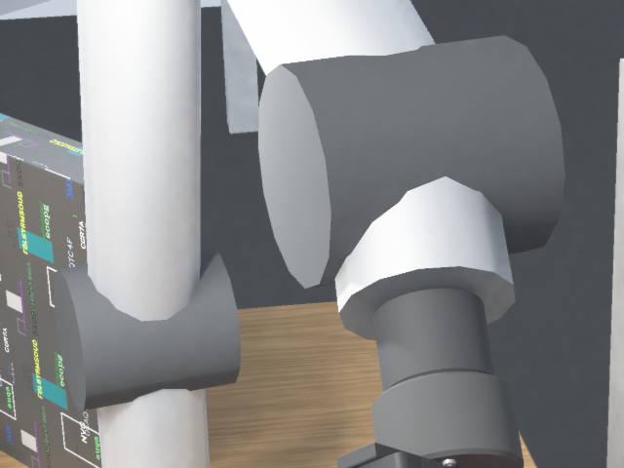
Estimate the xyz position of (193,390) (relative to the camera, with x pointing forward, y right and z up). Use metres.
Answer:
(1.144, -0.079, -0.104)

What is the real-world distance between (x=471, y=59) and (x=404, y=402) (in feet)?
0.498

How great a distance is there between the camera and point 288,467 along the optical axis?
4.445 feet

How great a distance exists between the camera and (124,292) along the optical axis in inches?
43.03

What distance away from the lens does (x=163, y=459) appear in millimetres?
1147

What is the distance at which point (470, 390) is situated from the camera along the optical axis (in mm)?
666

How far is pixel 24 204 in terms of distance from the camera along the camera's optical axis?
49.60 inches

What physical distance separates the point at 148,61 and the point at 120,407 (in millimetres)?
254

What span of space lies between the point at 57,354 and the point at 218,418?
20.0 cm

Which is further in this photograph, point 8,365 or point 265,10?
point 8,365

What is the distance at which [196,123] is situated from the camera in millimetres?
1053

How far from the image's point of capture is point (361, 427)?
141.3 cm

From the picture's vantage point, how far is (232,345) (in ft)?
3.683

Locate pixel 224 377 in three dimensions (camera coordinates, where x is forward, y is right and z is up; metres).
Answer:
(1.141, -0.058, -0.095)

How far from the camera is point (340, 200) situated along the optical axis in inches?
27.04

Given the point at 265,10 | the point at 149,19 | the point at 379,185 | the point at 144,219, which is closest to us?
the point at 379,185

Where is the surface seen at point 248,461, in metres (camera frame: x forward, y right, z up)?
(1.366, -0.051, -0.181)

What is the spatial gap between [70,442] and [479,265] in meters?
0.682

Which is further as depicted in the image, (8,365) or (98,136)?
(8,365)

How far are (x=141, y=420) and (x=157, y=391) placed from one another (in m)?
0.023

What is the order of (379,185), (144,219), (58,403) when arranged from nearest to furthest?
(379,185), (144,219), (58,403)

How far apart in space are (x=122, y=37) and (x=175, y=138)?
0.077 m
